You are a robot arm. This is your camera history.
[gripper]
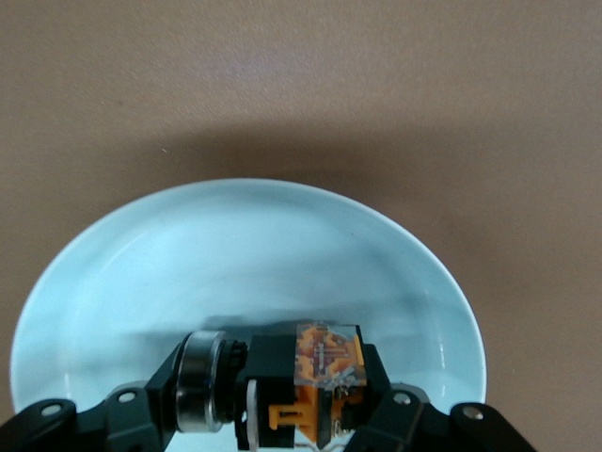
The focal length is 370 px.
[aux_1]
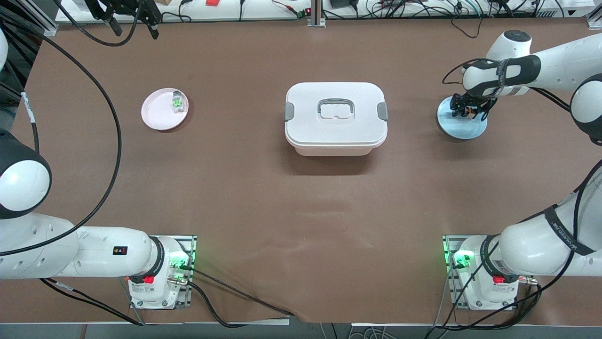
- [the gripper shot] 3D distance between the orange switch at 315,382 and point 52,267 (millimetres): 96
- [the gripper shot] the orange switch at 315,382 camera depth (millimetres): 114
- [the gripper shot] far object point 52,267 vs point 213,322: point 213,322
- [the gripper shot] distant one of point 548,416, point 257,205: point 548,416
